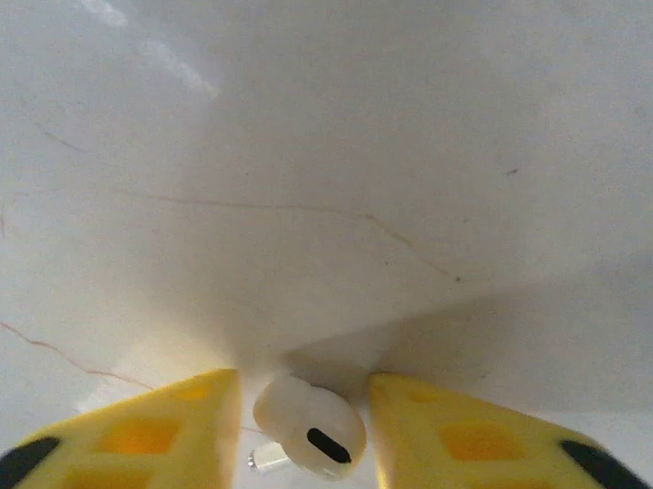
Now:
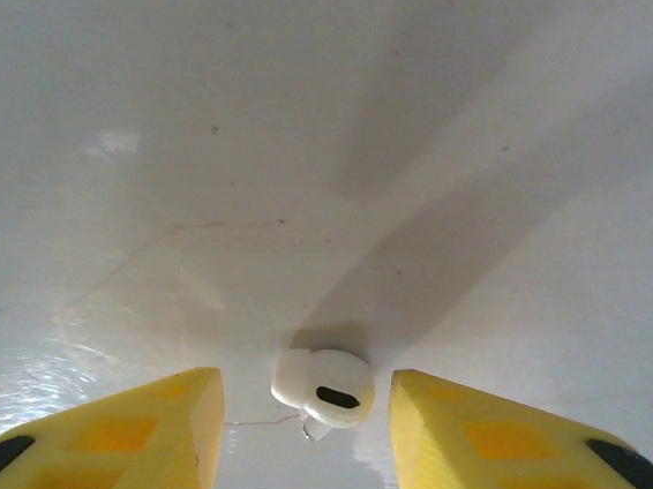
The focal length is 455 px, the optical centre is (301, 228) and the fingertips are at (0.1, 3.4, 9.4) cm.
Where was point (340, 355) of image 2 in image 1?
[337, 400]
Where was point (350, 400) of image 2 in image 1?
[342, 454]
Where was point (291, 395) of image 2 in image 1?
[280, 429]
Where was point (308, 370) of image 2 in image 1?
[305, 406]
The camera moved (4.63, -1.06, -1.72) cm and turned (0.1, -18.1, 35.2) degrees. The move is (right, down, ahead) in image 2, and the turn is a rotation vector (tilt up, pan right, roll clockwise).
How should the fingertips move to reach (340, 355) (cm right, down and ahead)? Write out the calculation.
Same point in image 1: (337, 400)
Lens distortion: small
Without the rotation = (337, 400) rotated by (-0.1, 18.1, -35.2) degrees = (590, 316)
Disparity in x = 590 - 340 = 250 px
Pixels from centre = 590 - 301 = 289 px
Depth = (focal length * move right - pixels from centre * move ahead) / disparity = (455 * 4.63 - 289 * (-1.72)) / 250 = (2106.65 - (-497.08)) / 250 = 2603.73 / 250 = 10.4 cm
Right of the camera = (x - centre x) * depth / focal length = (340 - 301) * 10.4 / 455 = 0.9 cm
Down from the camera = (y - centre y) * depth / focal length = (355 - 228) * 10.4 / 455 = 2.9 cm
From the fingertips = (right, down, depth) - fingertips = (0.9, 2.9, 10.4) - (0.1, 3.4, 9.4) = (0.8, -0.5, 1.0) cm
Is that point where the fingertips would close? maybe
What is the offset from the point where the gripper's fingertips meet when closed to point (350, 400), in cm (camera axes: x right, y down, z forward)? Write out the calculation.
Same point in image 1: (342, 454)
Lens distortion: small
Without the rotation = (342, 454) rotated by (-0.1, 18.1, -35.2) degrees = (634, 365)
Disparity in x = 634 - 350 = 284 px
Pixels from centre = 634 - 301 = 333 px
Depth = (focal length * move right - pixels from centre * move ahead) / disparity = (455 * 4.63 - 333 * (-1.72)) / 284 = (2106.65 - (-572.76)) / 284 = 2679.41 / 284 = 9.4 cm
Right of the camera = (x - centre x) * depth / focal length = (350 - 301) * 9.4 / 455 = 1.0 cm
Down from the camera = (y - centre y) * depth / focal length = (400 - 228) * 9.4 / 455 = 3.6 cm
From the fingertips = (right, down, depth) - fingertips = (1.0, 3.6, 9.4) - (0.1, 3.4, 9.4) = (0.9, 0.2, 0.0) cm
Is that point where the fingertips would close? yes
